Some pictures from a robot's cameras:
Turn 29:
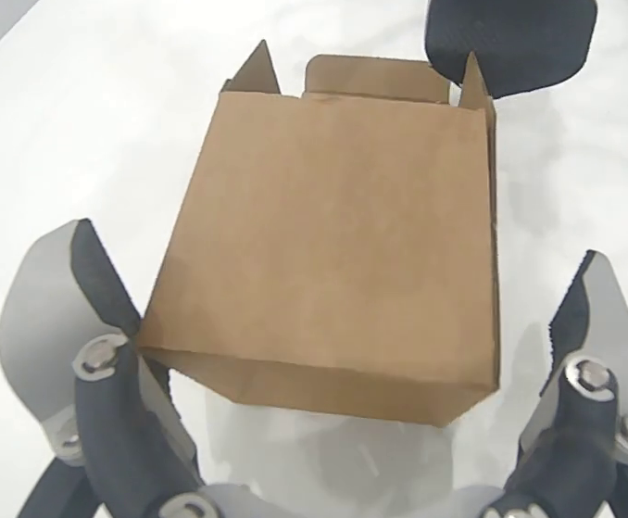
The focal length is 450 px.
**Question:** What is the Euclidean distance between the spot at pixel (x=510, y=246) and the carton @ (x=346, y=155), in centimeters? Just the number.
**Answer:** 11

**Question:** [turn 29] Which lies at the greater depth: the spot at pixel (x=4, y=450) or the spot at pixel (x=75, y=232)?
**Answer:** spot at pixel (x=4, y=450)

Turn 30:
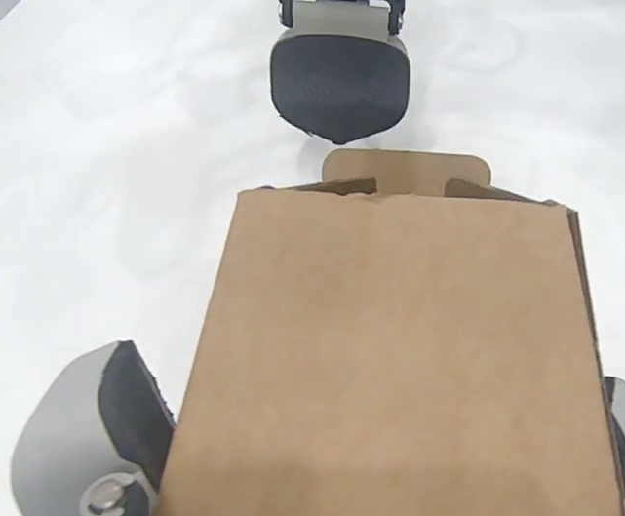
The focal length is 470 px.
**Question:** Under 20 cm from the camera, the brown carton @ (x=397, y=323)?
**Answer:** yes

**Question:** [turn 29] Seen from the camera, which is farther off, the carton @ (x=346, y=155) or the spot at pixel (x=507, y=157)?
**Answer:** spot at pixel (x=507, y=157)

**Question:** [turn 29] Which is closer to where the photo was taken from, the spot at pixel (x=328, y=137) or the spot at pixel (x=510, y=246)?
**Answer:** spot at pixel (x=328, y=137)

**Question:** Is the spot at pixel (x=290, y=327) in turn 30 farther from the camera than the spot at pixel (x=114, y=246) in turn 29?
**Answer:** no

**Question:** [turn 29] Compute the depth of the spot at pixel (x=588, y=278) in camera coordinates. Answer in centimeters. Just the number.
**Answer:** 10

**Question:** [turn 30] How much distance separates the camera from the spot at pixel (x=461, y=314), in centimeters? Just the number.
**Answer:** 9

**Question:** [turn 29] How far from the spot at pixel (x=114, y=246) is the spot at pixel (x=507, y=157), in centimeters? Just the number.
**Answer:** 20

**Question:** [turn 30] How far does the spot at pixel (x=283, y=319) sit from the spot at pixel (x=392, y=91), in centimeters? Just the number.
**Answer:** 14

